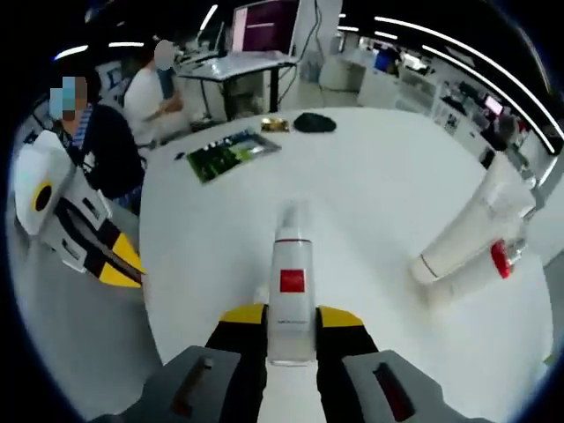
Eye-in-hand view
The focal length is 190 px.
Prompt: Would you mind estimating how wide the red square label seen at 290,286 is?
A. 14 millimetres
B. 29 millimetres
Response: A. 14 millimetres

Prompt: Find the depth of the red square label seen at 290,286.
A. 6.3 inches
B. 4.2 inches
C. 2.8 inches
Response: B. 4.2 inches

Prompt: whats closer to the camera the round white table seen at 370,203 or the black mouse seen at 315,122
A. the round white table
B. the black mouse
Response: A. the round white table

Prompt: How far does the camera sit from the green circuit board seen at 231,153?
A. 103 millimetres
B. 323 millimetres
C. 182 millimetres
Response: B. 323 millimetres

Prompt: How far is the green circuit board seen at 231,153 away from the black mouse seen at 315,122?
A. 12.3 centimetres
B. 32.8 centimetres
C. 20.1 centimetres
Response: C. 20.1 centimetres

